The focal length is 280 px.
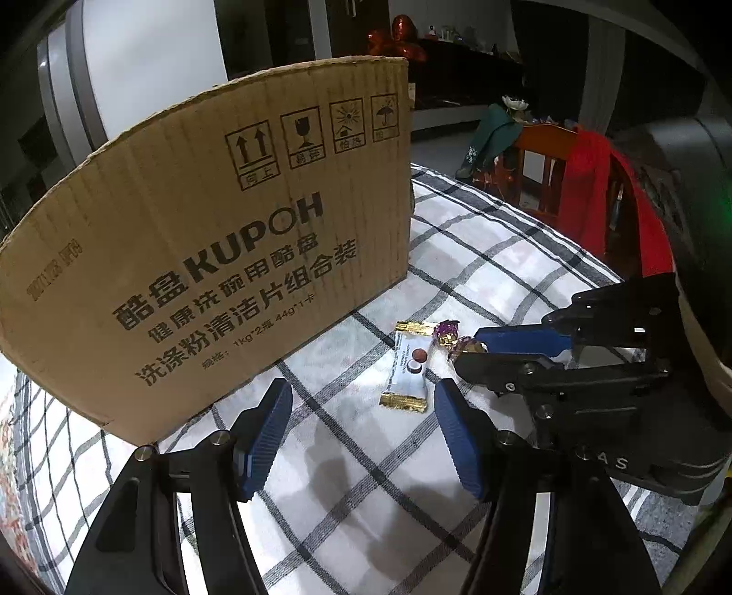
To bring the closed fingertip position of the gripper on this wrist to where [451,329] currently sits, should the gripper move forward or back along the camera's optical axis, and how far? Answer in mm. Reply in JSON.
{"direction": "forward", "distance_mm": 29}

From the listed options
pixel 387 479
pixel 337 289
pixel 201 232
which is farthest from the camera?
pixel 337 289

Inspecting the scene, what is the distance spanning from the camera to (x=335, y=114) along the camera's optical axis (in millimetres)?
92

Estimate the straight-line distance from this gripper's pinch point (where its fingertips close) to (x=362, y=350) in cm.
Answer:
4.5

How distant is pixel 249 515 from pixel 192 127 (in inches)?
6.90

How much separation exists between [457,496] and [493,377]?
0.065 meters

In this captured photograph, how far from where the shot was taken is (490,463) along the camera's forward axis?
66 mm

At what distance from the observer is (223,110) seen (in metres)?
0.066

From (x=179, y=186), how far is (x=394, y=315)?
0.150 m

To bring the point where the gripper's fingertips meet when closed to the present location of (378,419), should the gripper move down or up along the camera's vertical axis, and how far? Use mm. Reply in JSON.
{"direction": "down", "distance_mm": 25}

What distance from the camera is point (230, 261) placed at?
10.6 centimetres

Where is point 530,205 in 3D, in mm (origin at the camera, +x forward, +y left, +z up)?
(454, -330, 207)

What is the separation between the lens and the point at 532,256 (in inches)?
8.57

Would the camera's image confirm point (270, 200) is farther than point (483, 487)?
Yes

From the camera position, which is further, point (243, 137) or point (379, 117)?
point (379, 117)

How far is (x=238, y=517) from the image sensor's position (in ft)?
0.168

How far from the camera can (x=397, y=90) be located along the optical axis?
0.328 ft

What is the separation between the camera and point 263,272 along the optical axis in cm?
12.1

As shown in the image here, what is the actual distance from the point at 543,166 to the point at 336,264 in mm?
488

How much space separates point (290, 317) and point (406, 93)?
0.437ft

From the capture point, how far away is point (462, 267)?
214 mm

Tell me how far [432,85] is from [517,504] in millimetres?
3098

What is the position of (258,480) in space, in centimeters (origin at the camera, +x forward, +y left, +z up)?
(7.2, 3.2, -5.2)

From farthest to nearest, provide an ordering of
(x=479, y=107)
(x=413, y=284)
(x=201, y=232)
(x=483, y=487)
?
(x=479, y=107) > (x=413, y=284) > (x=201, y=232) > (x=483, y=487)

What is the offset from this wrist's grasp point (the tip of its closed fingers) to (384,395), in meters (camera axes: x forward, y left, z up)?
(0.020, -0.012, -0.012)

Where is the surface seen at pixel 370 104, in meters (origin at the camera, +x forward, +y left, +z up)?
(0.098, -0.003, 0.089)

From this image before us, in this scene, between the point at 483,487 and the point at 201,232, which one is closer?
the point at 483,487
